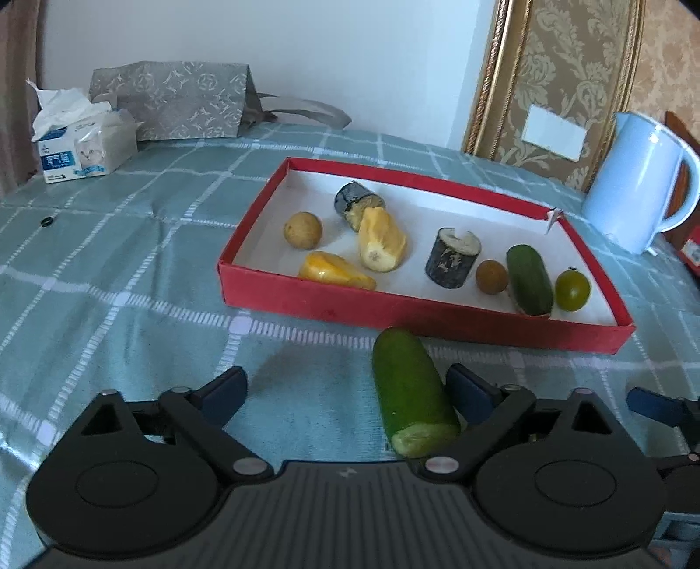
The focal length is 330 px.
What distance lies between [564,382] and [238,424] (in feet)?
0.687

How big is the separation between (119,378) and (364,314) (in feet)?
0.482

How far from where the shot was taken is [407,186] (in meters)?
0.326

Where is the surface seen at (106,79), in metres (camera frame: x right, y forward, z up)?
(-0.390, 0.333, 0.342)

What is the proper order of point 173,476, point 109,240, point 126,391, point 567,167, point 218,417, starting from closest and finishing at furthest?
point 173,476 < point 218,417 < point 126,391 < point 109,240 < point 567,167

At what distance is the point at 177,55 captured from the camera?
56.3cm

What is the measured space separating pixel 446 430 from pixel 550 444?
67 mm

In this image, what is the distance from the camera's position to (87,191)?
28.8 cm

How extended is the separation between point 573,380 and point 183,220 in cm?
34.4

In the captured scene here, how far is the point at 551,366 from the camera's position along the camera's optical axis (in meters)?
0.197

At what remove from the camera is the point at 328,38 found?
56.5cm

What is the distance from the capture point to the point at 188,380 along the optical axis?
0.508 feet

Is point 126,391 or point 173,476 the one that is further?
point 126,391

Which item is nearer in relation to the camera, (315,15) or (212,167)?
(212,167)

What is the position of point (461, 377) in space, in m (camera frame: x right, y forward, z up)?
(0.047, 0.127, -0.036)

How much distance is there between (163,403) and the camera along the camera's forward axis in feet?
0.271

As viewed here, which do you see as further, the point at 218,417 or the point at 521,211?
the point at 521,211

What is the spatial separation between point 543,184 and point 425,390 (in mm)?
580

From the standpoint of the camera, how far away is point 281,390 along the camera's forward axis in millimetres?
162

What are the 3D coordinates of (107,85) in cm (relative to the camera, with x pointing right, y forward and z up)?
(-38.5, 33.6, 33.0)

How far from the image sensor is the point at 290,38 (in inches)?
22.19

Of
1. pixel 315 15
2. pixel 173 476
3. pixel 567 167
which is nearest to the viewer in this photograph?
pixel 173 476

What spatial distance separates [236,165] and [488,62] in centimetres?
53.2
